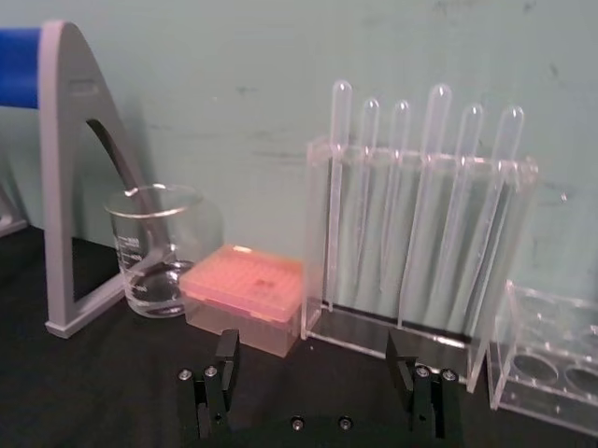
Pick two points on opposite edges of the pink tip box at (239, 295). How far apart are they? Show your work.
Real size ≈ 11.9 cm
Opposite edges: (179, 280), (300, 311)
Size in pixels = √((300 - 179)² + (311 - 280)²) = 125 px
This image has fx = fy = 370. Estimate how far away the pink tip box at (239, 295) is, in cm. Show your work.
Depth = focal length × real size / size in pixels = 370 × 11.9 / 125 = 35.2 cm
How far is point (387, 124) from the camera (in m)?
0.312
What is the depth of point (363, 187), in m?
0.339
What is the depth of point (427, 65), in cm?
28.6
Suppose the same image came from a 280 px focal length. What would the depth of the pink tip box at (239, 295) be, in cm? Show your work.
Depth = focal length × real size / size in pixels = 280 × 11.9 / 125 = 26.7 cm
